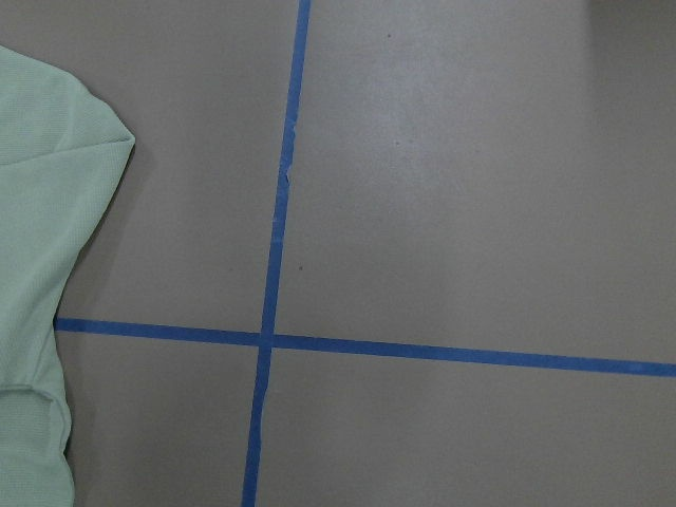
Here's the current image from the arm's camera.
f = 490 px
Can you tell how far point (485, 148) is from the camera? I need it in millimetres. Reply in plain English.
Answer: The distance from the camera to point (485, 148) is 400 millimetres.
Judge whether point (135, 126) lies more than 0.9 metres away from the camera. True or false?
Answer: False
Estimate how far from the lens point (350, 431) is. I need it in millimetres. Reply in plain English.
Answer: In this image, the depth of point (350, 431) is roughly 359 millimetres.
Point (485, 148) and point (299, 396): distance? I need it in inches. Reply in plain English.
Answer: A string stretched from point (485, 148) to point (299, 396) would measure 9.7 inches.
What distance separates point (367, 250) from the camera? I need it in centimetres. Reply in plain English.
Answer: Relative to the camera, point (367, 250) sits at a depth of 38.4 centimetres.
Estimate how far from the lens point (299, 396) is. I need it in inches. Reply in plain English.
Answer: The camera is separated from point (299, 396) by 14.3 inches.
